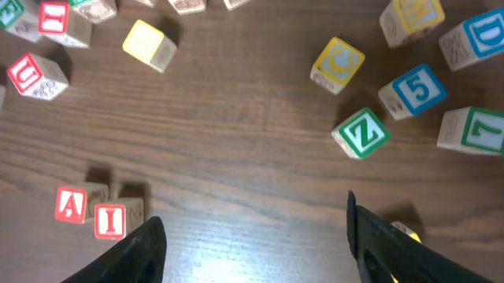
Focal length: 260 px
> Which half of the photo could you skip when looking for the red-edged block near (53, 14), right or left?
right
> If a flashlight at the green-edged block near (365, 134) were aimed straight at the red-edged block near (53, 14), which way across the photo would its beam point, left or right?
left
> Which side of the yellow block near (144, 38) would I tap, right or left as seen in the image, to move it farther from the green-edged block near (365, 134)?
right
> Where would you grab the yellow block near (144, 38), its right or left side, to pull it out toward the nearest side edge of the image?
left
